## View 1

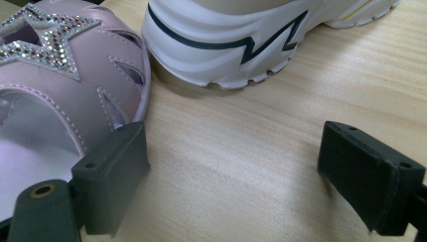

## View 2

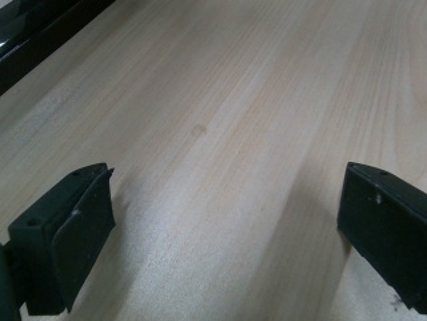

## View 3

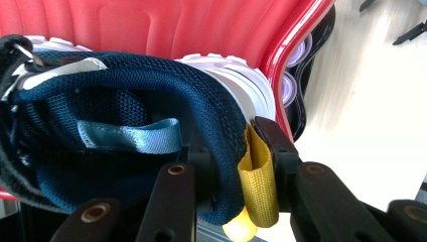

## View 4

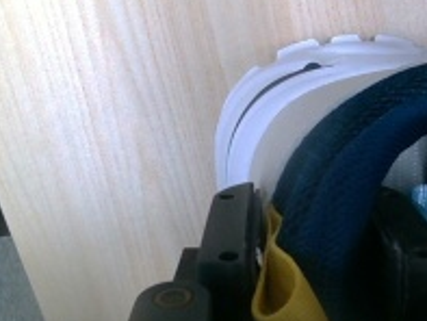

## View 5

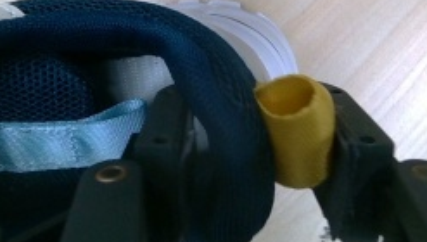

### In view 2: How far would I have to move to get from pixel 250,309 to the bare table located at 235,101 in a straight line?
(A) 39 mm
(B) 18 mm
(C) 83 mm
C

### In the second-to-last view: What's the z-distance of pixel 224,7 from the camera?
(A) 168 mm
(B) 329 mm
A

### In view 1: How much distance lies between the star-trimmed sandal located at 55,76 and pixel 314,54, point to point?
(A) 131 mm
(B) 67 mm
A

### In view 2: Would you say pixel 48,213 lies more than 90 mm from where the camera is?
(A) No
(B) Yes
A

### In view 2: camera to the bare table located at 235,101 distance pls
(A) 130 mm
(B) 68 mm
A

